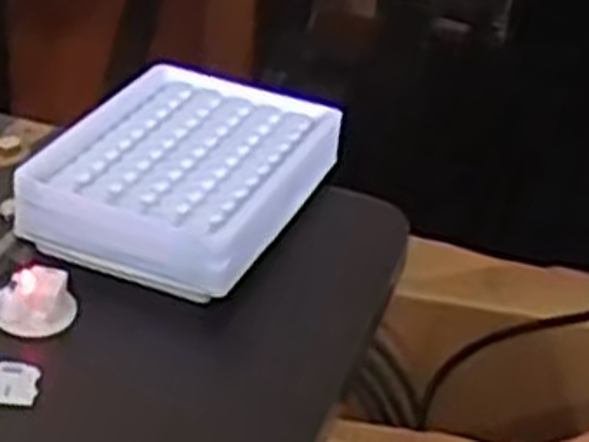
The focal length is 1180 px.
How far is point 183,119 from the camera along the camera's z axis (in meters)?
0.54

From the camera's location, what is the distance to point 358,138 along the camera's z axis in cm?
94.0

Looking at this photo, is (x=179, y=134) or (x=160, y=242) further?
(x=179, y=134)

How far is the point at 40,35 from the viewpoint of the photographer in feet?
4.49

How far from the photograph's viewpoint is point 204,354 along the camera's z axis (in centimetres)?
47.6

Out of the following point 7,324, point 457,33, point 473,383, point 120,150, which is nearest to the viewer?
point 7,324

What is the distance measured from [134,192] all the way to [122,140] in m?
0.04

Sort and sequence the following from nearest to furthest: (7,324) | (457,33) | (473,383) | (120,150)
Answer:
(7,324), (120,150), (473,383), (457,33)

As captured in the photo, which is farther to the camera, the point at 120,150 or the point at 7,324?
the point at 120,150

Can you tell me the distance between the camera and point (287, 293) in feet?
1.66

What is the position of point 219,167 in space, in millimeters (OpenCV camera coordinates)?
(-32, -23, 503)

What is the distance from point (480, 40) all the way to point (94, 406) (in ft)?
1.89

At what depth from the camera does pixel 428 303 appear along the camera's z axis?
29.89 inches

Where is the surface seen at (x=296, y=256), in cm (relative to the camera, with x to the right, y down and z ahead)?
(0.0, 1.5, 51.5)

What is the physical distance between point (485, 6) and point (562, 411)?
28.1cm

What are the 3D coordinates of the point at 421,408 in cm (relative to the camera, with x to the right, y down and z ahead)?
(7.4, 11.0, 71.2)

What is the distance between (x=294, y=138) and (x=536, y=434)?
358mm

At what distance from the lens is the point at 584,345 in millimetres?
761

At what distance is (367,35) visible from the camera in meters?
0.92

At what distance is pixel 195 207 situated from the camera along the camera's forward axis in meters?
0.48

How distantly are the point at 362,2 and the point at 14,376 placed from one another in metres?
0.51

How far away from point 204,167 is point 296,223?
4.8 centimetres
